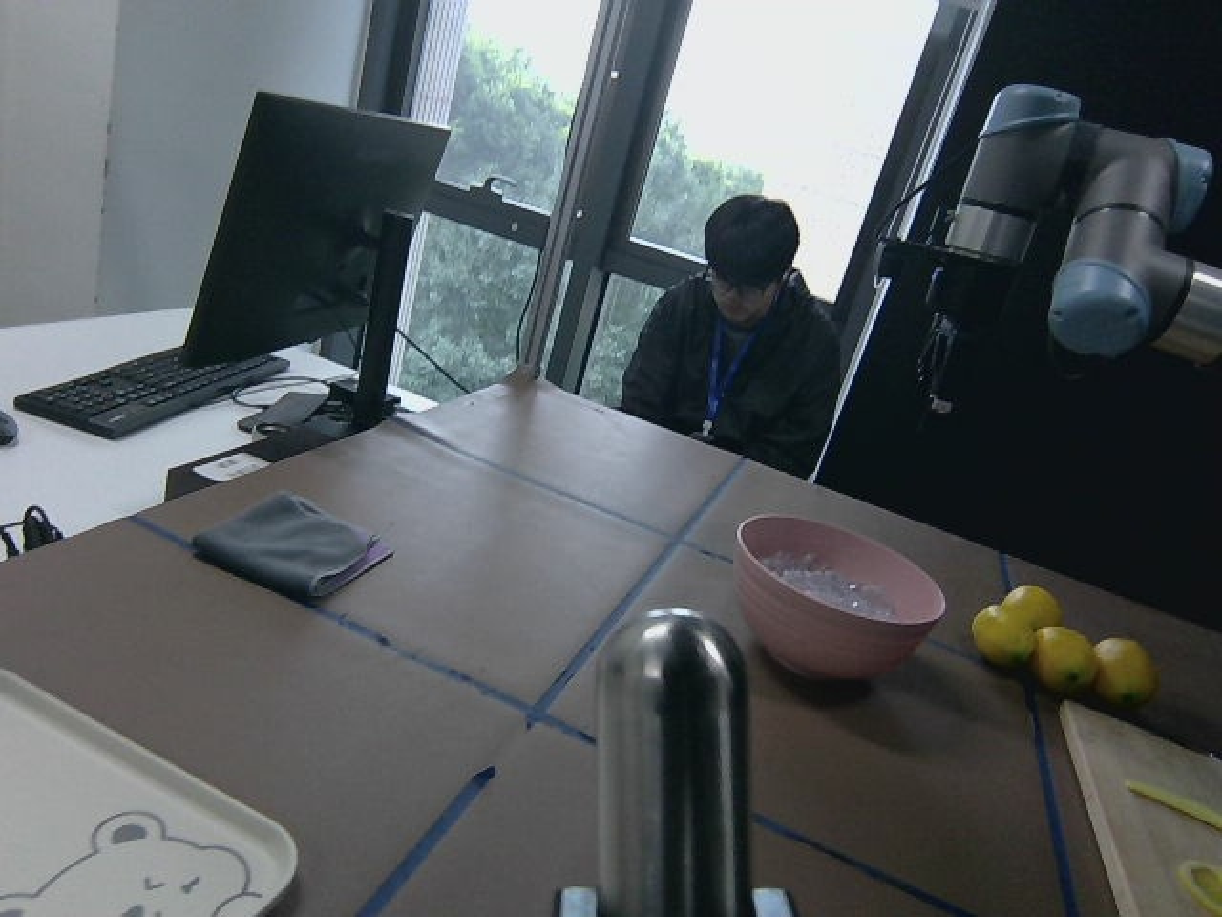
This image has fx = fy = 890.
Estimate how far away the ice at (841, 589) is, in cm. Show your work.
Actual size ≈ 13.1 cm
Edge pixels: (772, 556), (894, 615)
Size in the image = √((894 - 772)² + (615 - 556)²) = 136 px
Depth = focal length · actual size / size in the image = 890 · 13.1 / 136 = 85.7 cm
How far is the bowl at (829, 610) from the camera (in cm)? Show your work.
Actual size ≈ 17.5 cm
Edge pixels: (733, 572), (925, 636)
Size in the image = √((925 - 733)² + (636 - 572)²) = 202 px
Depth = focal length · actual size / size in the image = 890 · 17.5 / 202 = 77.1 cm
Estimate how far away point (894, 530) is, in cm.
129.3
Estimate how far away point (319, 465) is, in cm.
98.4
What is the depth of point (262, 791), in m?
0.554
